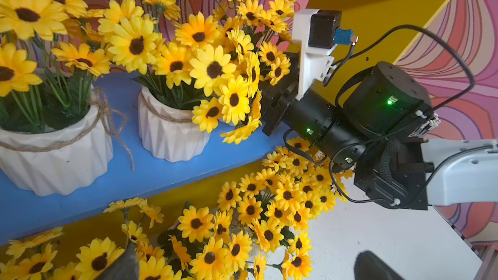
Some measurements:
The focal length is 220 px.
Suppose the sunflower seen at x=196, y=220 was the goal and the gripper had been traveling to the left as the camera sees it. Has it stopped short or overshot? Stopped short
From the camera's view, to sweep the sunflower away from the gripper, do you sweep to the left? Yes
